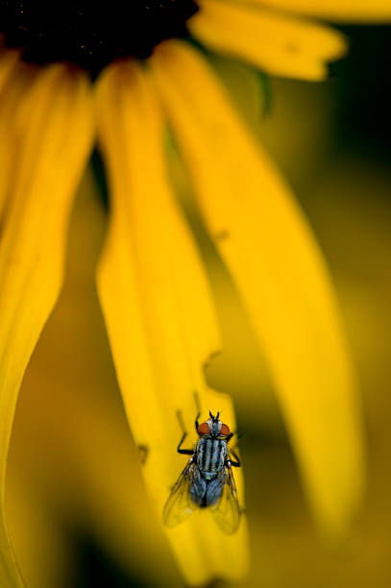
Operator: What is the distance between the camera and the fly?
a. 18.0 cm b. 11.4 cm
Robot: b
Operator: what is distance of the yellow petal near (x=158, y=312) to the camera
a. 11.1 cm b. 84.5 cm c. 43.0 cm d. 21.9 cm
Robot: a
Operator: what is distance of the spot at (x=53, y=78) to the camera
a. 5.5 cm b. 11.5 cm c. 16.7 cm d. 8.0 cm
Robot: b
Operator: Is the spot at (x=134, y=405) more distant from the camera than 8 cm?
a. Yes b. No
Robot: a
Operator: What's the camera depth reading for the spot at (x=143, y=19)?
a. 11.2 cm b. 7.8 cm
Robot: a
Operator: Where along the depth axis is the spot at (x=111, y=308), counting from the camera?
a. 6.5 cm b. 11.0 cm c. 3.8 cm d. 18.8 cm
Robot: b
